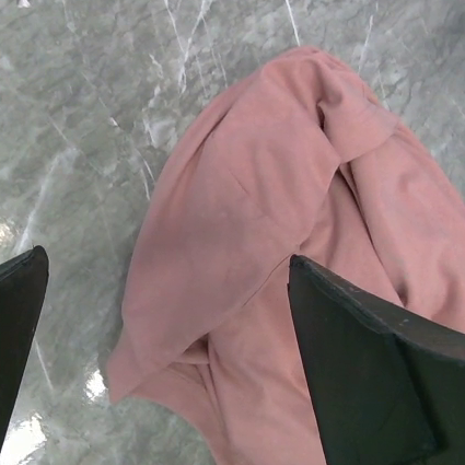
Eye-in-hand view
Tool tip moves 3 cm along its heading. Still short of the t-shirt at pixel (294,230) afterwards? Yes.
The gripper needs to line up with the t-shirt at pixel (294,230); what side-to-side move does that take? Right 7.3 cm.
